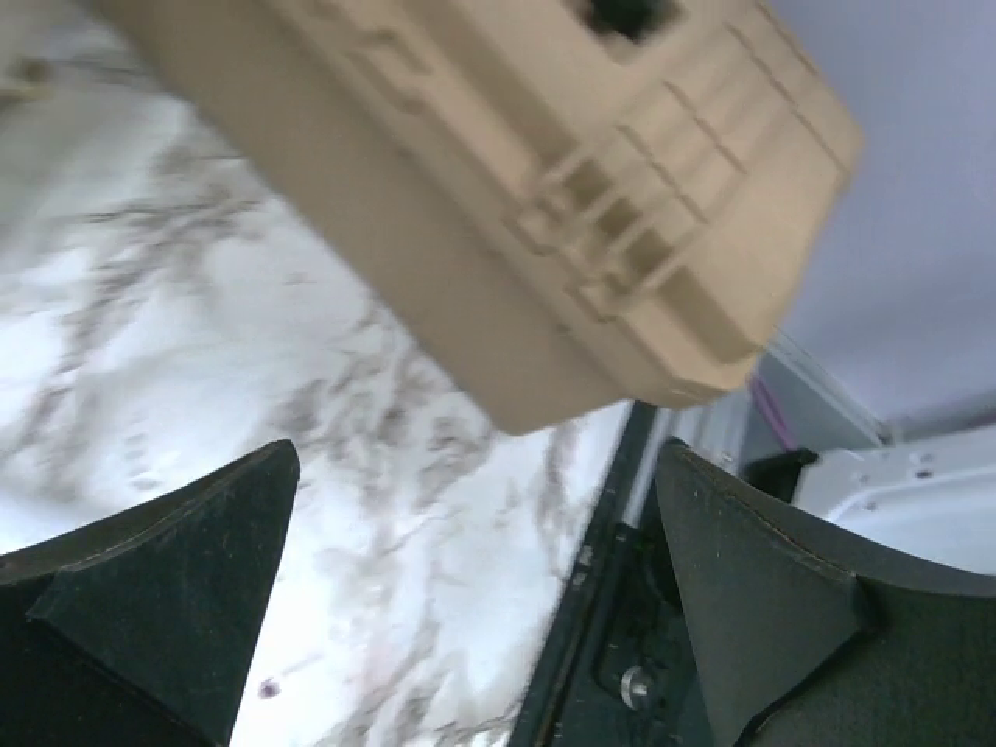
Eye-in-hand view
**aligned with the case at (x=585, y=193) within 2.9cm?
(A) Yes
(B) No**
(B)

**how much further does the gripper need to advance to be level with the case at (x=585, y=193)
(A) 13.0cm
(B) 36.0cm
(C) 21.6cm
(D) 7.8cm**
(A)

